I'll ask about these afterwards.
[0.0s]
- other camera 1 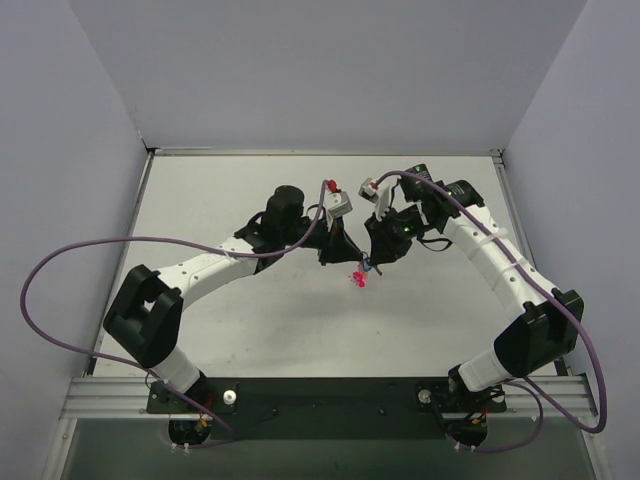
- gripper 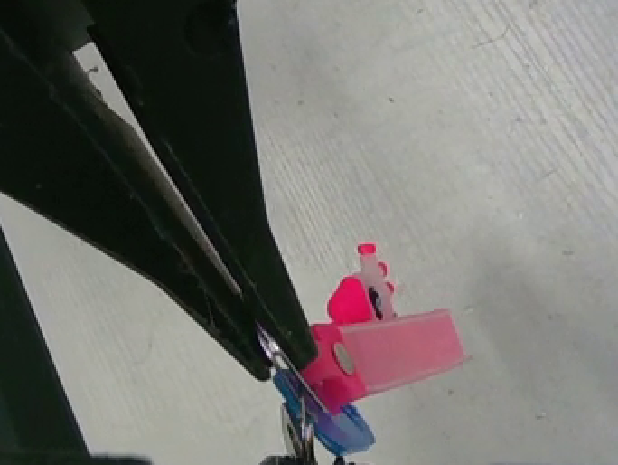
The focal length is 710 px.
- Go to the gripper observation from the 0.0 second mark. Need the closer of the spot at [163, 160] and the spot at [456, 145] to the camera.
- the spot at [163, 160]
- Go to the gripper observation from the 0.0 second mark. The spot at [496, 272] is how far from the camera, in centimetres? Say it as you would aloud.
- thirty-three centimetres
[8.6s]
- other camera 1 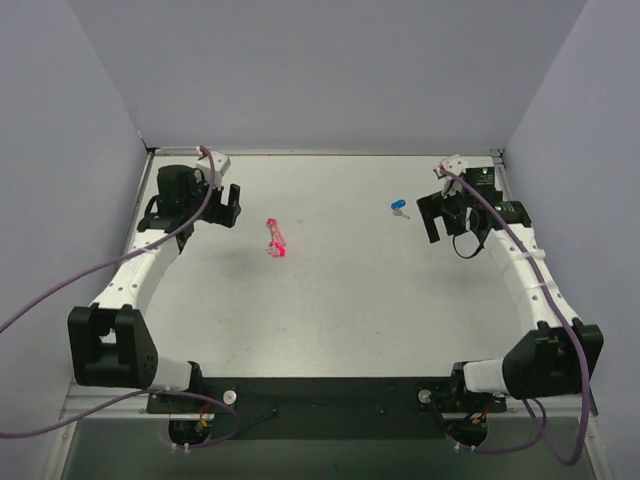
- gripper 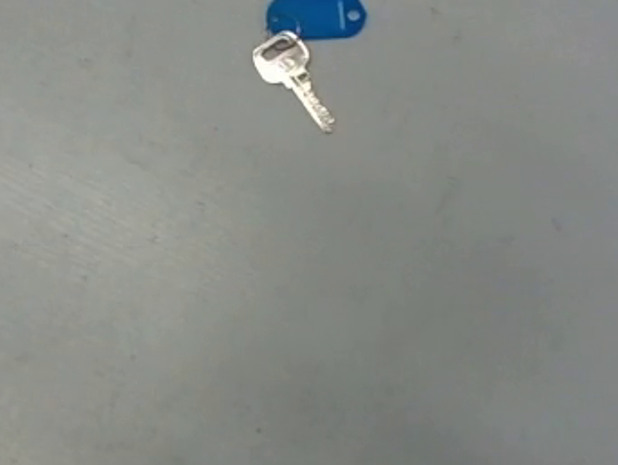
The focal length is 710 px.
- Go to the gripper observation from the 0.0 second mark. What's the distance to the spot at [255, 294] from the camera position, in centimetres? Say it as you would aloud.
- thirteen centimetres
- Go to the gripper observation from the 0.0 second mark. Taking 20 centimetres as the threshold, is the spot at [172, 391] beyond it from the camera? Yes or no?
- yes
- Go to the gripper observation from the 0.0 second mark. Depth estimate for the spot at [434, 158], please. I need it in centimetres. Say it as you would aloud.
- thirty-two centimetres
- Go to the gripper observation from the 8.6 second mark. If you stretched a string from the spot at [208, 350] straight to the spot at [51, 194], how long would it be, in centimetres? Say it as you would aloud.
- nine centimetres
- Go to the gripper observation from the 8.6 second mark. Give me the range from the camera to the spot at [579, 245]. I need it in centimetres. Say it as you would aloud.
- thirty-one centimetres
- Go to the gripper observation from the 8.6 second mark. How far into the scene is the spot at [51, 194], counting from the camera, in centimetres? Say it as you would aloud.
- twenty-nine centimetres
